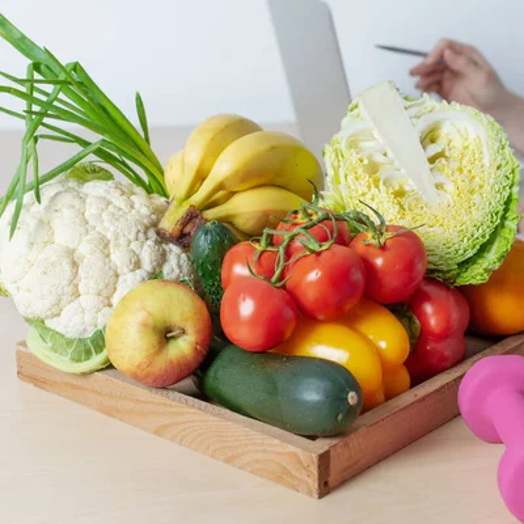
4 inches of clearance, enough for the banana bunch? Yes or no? No.
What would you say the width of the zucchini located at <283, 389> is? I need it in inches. Approx. 2.1 inches.
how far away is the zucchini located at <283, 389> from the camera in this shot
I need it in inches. Approx. 41.6 inches.
